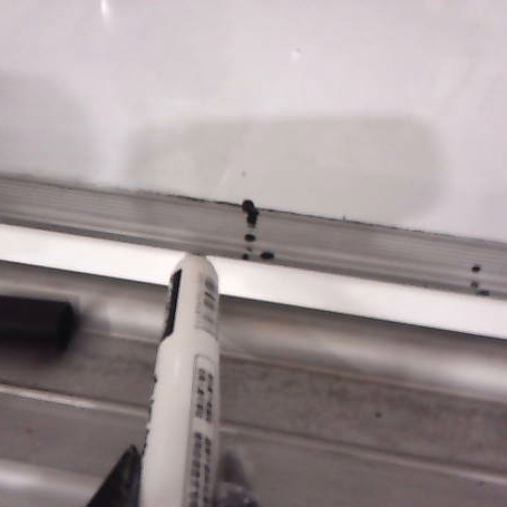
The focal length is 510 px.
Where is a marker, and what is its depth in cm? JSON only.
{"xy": [178, 476], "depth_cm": 8.6}
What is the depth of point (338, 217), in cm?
13.9
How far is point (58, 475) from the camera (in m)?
0.120
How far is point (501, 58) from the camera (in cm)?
10.5
